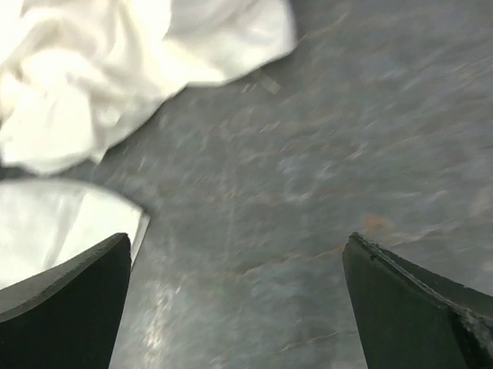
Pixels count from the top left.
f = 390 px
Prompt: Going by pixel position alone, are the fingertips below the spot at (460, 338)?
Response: No.

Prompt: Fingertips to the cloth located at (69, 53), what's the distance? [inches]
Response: The separation between the fingertips and the cloth located at (69, 53) measures 9.4 inches.

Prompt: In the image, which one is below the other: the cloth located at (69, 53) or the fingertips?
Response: The fingertips appear below the cloth located at (69, 53) in the image.

